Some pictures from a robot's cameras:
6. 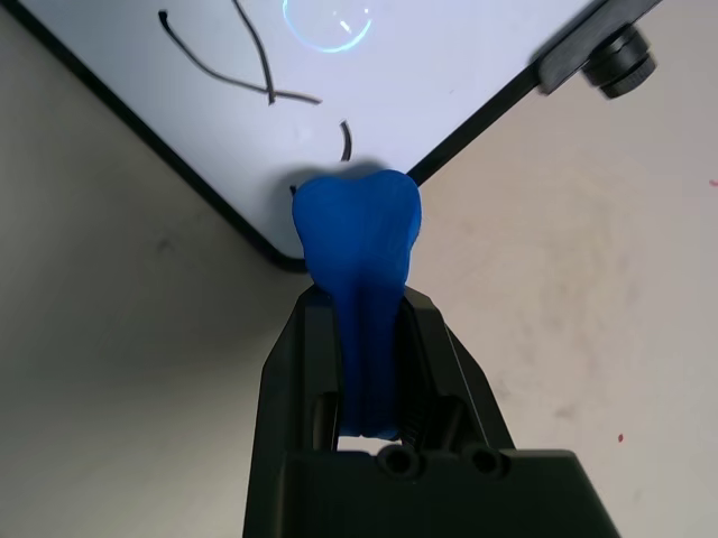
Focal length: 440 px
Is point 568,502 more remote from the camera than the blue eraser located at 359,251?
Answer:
No
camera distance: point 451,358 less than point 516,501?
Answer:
No
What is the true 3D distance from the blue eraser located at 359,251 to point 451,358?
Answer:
The distance from the blue eraser located at 359,251 to point 451,358 is 3.9 centimeters.
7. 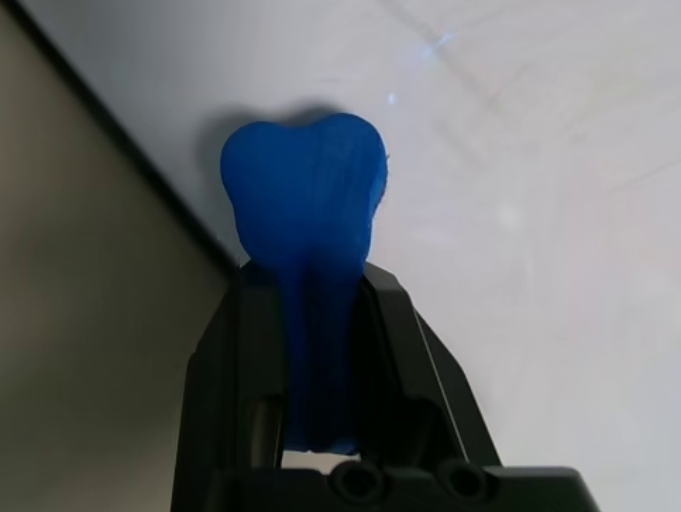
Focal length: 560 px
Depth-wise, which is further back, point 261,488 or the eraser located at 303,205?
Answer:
Between point 261,488 and the eraser located at 303,205, the object deeper in the scene is the eraser located at 303,205.
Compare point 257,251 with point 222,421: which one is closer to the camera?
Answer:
Weighing point 257,251 against point 222,421 for camera distance, the nearer is point 222,421.
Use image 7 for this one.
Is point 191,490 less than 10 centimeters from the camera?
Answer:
Yes
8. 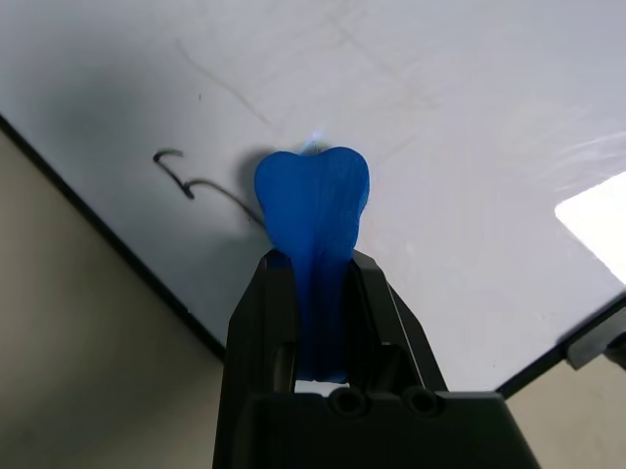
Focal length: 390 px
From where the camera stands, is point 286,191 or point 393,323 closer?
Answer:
In the depth comparison of point 286,191 and point 393,323, the closer one is point 393,323.
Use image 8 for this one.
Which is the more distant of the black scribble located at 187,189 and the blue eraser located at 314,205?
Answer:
Seen from the camera, of the black scribble located at 187,189 and the blue eraser located at 314,205 the further one is the black scribble.
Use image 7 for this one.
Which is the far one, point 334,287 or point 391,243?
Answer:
Of point 334,287 and point 391,243, the camera is farther from point 391,243.
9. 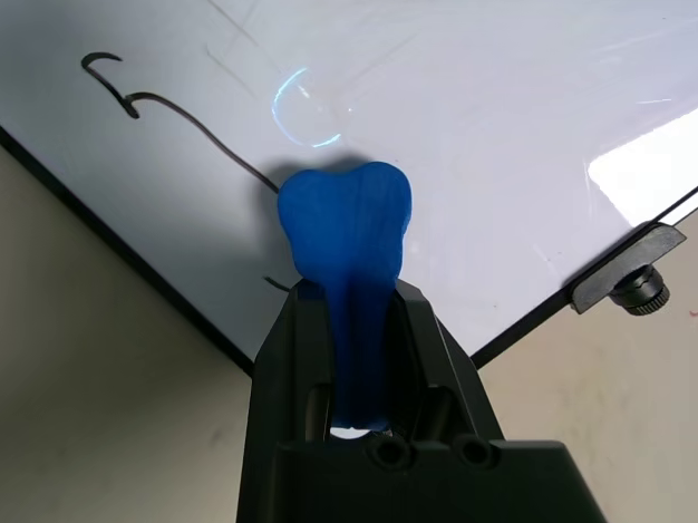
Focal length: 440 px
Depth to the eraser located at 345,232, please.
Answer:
The depth of the eraser located at 345,232 is 12.2 centimeters.
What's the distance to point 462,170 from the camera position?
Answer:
The depth of point 462,170 is 13.2 centimeters.
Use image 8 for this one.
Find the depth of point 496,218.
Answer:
The camera depth at point 496,218 is 14.8 centimeters.
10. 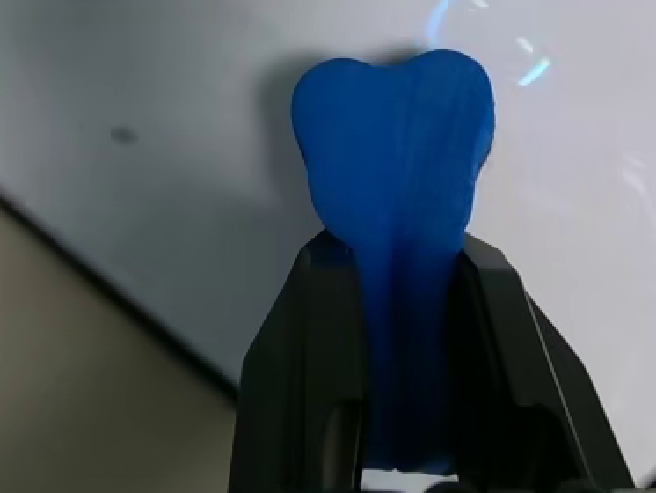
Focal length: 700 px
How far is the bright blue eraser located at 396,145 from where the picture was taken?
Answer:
From where the picture was taken, the bright blue eraser located at 396,145 is about 12.1 centimeters away.
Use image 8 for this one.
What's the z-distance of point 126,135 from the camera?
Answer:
Point 126,135 is at a depth of 15.2 centimeters.
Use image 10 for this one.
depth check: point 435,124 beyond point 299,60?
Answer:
No
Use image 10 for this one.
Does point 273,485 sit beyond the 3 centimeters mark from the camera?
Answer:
Yes
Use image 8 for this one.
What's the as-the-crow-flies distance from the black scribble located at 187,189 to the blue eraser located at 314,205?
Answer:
The vector from the black scribble located at 187,189 to the blue eraser located at 314,205 has a length of 6.0 centimeters.
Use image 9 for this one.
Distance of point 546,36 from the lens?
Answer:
Point 546,36 has a depth from the camera of 11.7 centimeters.
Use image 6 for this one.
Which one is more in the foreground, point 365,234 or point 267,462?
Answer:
Of point 365,234 and point 267,462, nearest the camera position is point 267,462.
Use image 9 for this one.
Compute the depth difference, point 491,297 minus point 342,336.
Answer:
Relative to point 342,336, point 491,297 is further back by 3.0 centimeters.
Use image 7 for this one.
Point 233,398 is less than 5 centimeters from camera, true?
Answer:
No
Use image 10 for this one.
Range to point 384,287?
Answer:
Point 384,287 has a depth from the camera of 11.6 centimeters.
